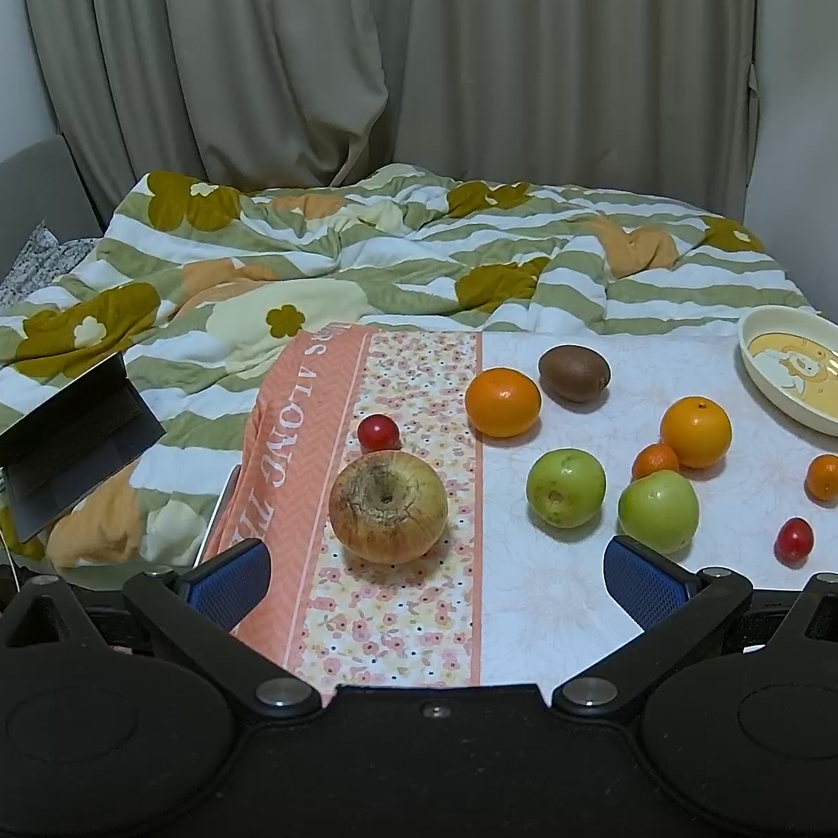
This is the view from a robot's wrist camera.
In image terms, the vertical direction the green apple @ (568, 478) must move to reach the bed cover @ (200, 280) is up.
The horizontal direction the cream plate @ (815, 371) must move in the image to reach the green apple is left.
the bed cover @ (200, 280) is the destination; in depth from the camera, the cream plate @ (815, 371) goes farther
In this picture, the bed cover @ (200, 280) is positioned, with respect to the cream plate @ (815, 371), to the left.
Pushing the bed cover @ (200, 280) to the green apple moves it, in depth from the camera, closer
